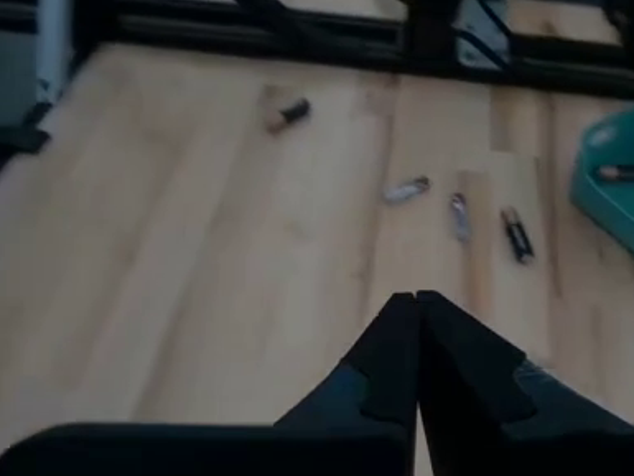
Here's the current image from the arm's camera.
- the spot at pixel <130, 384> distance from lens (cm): 36.8
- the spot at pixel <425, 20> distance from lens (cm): 52.3
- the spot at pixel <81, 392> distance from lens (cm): 36.5
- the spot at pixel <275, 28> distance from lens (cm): 55.4
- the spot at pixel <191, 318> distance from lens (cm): 39.6
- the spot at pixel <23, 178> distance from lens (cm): 48.3
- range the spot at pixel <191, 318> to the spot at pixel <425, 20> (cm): 36.3
